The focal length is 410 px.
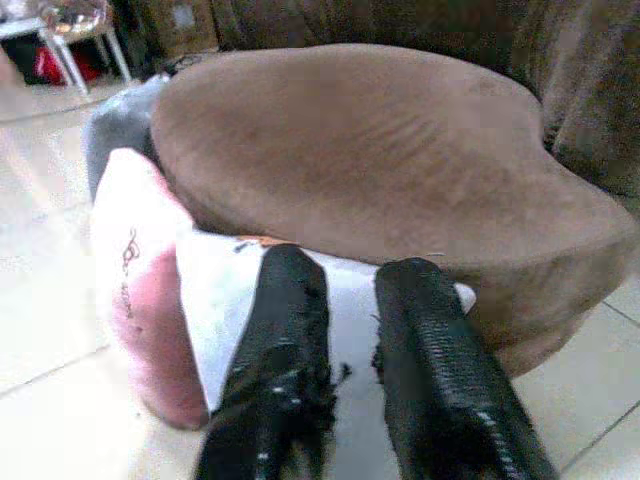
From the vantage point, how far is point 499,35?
0.620 m

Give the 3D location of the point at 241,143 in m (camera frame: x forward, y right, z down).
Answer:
(0.480, -0.093, -0.110)

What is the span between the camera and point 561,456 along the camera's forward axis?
0.562 metres

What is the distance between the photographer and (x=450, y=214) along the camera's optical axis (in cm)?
38.0

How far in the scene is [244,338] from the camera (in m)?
0.072

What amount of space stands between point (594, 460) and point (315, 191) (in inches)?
21.30

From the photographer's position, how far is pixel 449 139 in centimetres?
44.7

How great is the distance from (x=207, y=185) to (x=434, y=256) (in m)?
0.268

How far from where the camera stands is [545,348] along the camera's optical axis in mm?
539

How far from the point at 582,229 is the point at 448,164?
14.1cm

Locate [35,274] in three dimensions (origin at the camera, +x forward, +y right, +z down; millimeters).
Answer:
(939, -661, 89)

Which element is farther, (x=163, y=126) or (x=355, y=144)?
(x=163, y=126)

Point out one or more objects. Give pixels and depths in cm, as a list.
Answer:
- light grey pillow (210, 299): 35.7 cm

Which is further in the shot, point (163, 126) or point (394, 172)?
point (163, 126)

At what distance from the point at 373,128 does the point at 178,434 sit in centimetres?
54.5

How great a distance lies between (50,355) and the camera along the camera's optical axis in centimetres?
77.0

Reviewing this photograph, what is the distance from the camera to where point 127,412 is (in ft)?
2.192

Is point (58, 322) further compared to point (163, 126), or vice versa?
point (58, 322)
